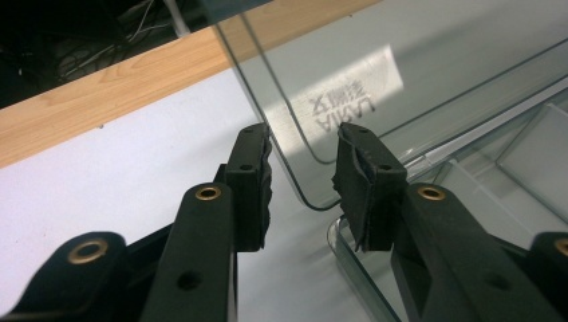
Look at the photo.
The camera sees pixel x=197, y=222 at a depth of 66 mm.
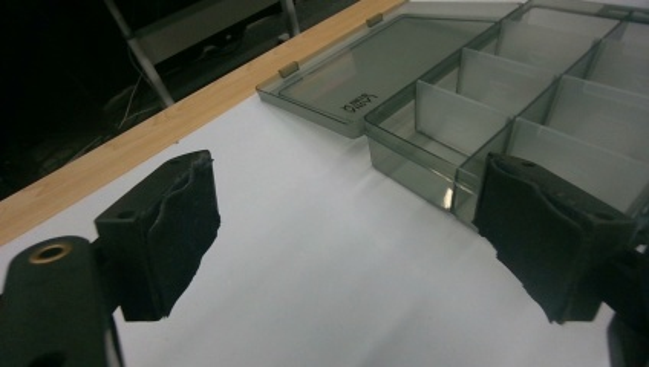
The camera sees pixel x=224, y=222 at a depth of 216 mm.
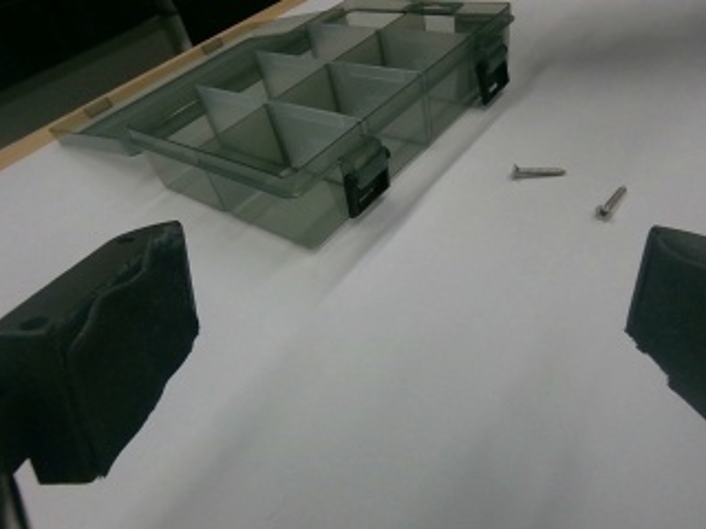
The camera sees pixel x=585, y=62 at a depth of 300 mm.
